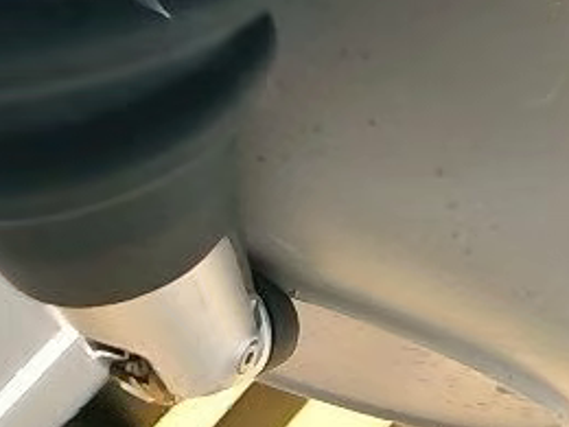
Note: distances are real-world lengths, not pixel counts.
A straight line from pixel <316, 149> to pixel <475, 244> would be 2.1 cm long.
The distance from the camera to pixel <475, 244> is 7.9 cm.
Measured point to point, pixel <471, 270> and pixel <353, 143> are 2.0 cm apart.
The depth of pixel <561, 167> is 7.8 cm.
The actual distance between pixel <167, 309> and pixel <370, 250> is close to 2.4 cm.
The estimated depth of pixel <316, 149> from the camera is 7.8 cm.
